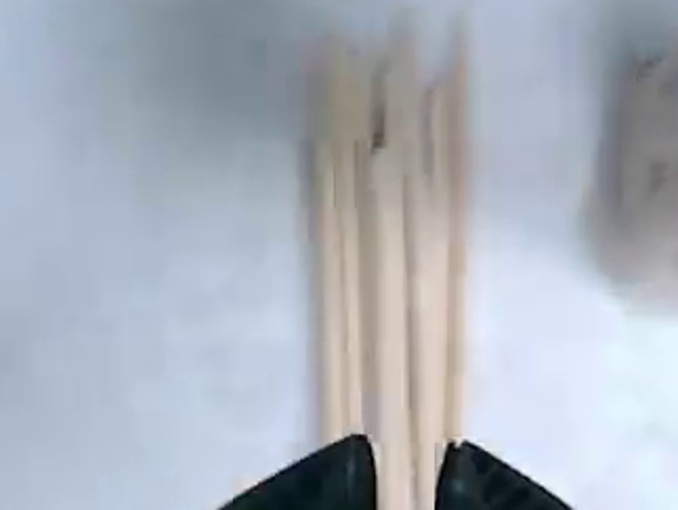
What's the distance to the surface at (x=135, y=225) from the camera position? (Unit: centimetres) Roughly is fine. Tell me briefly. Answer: The z-distance from the camera to the surface at (x=135, y=225) is 24 cm.
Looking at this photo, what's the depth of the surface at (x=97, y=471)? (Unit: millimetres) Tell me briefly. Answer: Seen from the camera, the surface at (x=97, y=471) lies at a depth of 225 mm.
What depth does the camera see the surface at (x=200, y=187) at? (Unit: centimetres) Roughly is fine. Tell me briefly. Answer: The surface at (x=200, y=187) has a depth from the camera of 24 cm.
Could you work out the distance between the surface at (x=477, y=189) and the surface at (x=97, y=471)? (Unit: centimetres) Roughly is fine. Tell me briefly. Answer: Measured in 3D, the distance from the surface at (x=477, y=189) to the surface at (x=97, y=471) is 12 cm.
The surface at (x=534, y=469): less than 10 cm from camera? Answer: No.
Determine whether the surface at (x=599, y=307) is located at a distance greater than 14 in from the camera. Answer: No.
